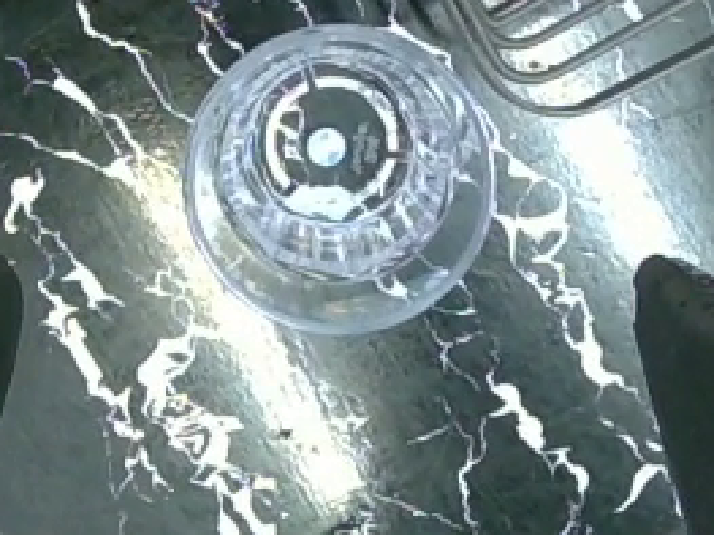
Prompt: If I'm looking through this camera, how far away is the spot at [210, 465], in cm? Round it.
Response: About 40 centimetres.

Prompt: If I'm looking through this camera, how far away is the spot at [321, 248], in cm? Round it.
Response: About 35 centimetres.

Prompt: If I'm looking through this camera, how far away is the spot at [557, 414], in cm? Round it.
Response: About 40 centimetres.

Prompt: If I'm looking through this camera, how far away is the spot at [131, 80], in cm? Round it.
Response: About 36 centimetres.

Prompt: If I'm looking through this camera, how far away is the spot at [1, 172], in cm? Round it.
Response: About 37 centimetres.

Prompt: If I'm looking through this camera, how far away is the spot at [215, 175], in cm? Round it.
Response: About 30 centimetres.

